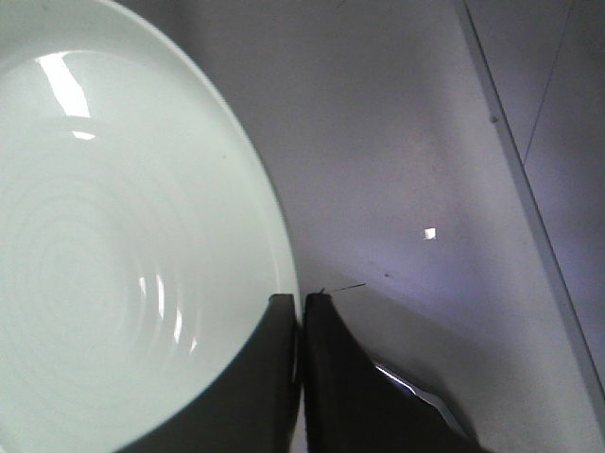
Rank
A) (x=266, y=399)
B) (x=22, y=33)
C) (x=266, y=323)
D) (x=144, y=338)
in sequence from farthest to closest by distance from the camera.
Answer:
(x=22, y=33) > (x=144, y=338) > (x=266, y=323) > (x=266, y=399)

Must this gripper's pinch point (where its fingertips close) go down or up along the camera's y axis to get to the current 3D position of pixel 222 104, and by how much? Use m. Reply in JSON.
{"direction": "up", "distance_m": 0.063}

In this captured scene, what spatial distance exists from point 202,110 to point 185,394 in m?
0.09

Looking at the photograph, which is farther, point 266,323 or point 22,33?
point 22,33

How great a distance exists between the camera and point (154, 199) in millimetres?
144

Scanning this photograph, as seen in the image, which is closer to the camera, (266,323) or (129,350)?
(266,323)

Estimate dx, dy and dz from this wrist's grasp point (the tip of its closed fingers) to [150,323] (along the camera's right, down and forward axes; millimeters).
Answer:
(-39, -1, 1)

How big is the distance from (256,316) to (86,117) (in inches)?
3.57

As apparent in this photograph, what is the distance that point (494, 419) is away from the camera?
0.98 meters

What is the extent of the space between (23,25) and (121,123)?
41 mm

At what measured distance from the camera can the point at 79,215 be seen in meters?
0.15

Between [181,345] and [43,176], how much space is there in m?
0.07

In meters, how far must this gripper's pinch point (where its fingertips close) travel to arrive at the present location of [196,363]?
0.04

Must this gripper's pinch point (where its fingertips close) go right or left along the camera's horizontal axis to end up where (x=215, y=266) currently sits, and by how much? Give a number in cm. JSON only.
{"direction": "left", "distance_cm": 2.1}

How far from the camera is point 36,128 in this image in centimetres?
15.3

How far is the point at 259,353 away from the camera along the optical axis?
0.283 ft

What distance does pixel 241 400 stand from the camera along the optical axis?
0.232 ft

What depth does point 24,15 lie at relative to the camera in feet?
0.46

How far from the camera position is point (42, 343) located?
16.0 centimetres

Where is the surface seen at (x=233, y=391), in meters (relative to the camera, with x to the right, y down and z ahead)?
(-0.011, 0.028, 0.074)

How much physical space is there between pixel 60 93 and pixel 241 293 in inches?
3.74

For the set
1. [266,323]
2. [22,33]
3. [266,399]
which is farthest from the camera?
[22,33]

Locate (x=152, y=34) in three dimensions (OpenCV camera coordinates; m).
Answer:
(-0.043, -0.051, 0.136)

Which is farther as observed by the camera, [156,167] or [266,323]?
[156,167]

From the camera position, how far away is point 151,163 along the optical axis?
0.14m

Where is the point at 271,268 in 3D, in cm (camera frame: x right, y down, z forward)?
(-0.8, 1.4, 11.5)
